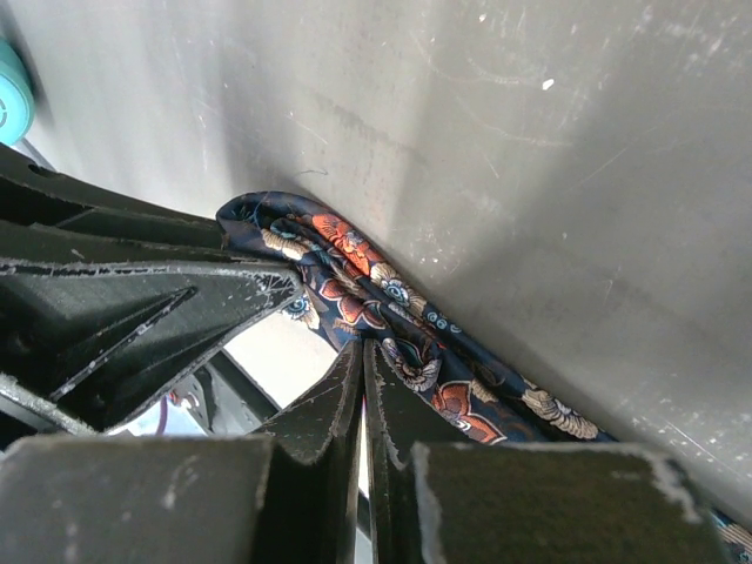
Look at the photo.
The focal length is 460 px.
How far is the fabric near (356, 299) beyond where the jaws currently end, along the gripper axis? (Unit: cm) The fabric near (356, 299): 0.8 centimeters.
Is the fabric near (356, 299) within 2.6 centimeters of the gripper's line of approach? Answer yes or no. Yes.
